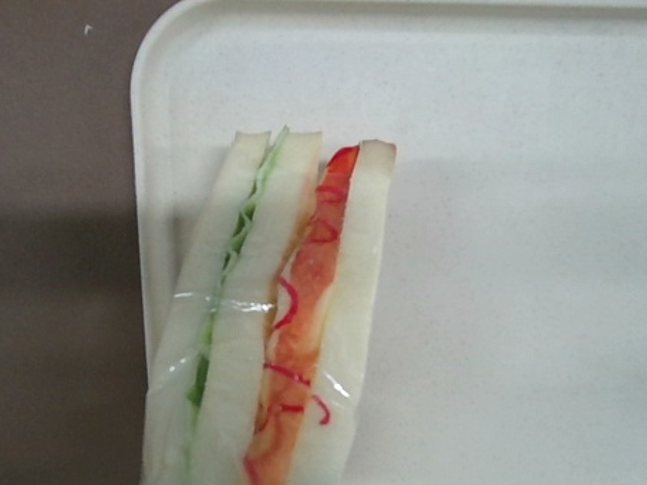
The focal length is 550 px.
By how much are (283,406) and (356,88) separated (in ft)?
0.43

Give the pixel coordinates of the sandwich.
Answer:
(272, 357)

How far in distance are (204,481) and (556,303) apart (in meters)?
0.16

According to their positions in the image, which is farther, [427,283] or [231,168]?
[427,283]

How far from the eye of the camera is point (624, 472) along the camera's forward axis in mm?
226

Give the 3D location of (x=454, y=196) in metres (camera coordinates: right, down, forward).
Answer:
(0.049, -0.017, 0.209)

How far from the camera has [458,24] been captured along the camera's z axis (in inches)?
7.99

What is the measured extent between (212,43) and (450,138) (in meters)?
0.09

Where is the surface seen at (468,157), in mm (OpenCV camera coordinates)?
(54, -32, 208)

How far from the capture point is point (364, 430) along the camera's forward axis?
0.709 ft

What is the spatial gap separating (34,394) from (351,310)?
15.5cm

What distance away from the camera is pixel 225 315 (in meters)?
0.12

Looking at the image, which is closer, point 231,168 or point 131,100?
point 231,168

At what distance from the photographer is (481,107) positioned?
0.21 metres

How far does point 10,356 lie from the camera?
20.8cm

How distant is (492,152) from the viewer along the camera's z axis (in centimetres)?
20.8

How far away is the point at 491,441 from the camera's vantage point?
0.725 ft

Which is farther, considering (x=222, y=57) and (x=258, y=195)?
(x=222, y=57)
